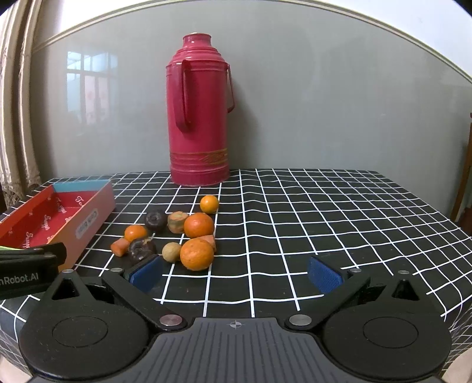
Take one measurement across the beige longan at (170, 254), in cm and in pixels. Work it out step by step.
Physical size ≈ 2.5 cm
Opposite edges: (169, 262), (172, 241)
Apparent size = √((172 − 169)² + (262 − 241)²) = 21 px
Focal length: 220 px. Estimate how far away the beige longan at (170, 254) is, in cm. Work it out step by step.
Distance = focal length × physical size ÷ apparent size = 220 × 2.5 ÷ 21 = 26.2 cm
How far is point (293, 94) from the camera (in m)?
0.546
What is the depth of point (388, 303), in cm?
5.5
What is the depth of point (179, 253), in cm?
25.3
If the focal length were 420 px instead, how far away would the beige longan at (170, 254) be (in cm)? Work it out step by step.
Distance = focal length × physical size ÷ apparent size = 420 × 2.5 ÷ 21 = 50.0 cm
